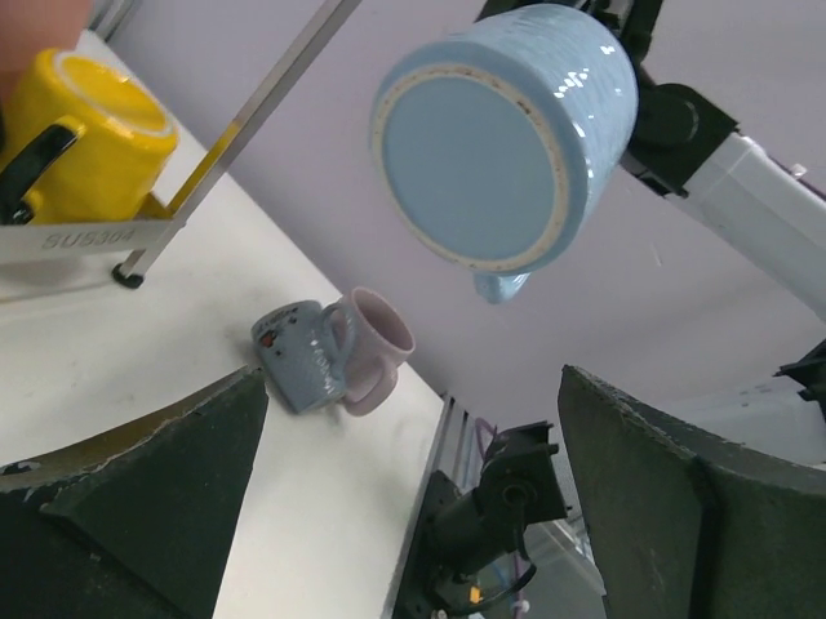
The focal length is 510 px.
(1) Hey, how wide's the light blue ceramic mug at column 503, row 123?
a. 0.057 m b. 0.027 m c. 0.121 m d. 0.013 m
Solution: c
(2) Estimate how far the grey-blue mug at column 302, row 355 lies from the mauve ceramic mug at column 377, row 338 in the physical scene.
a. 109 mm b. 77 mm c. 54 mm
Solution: b
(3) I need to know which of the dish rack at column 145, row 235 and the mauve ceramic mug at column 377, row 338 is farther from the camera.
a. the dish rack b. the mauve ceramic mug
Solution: b
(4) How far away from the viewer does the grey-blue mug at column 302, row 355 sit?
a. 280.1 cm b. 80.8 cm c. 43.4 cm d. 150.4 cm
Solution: c
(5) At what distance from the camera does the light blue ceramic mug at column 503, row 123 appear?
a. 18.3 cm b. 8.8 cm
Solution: a
